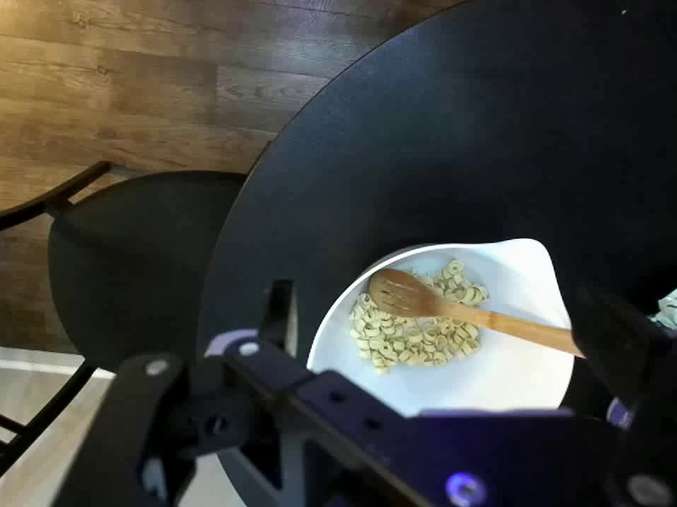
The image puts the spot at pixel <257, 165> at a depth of 639 mm.
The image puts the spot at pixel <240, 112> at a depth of 1384 mm.
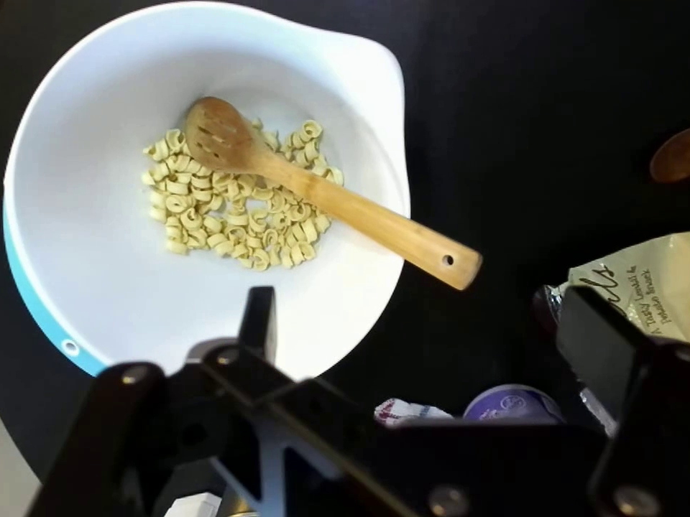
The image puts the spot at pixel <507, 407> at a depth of 542 mm.
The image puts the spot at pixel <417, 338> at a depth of 565 mm.
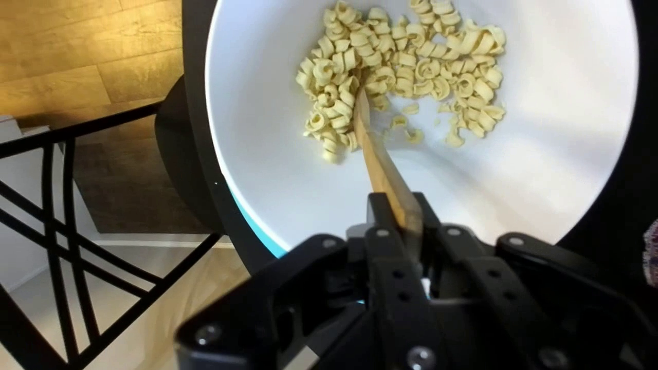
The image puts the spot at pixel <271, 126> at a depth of 346 mm.
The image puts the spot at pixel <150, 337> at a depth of 1104 mm.
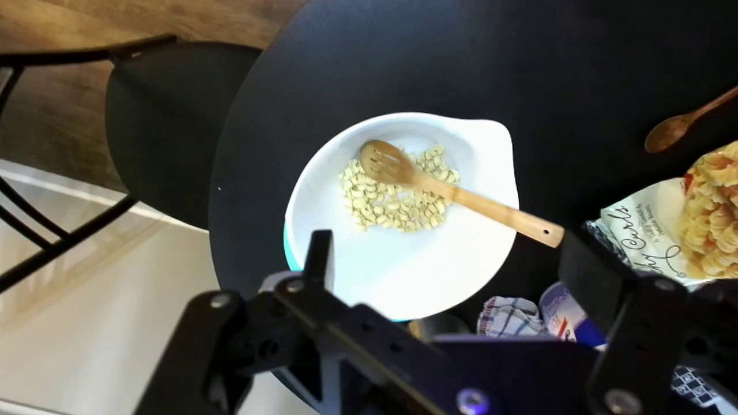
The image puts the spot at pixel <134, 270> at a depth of 1293 mm.
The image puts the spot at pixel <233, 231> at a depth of 737 mm.
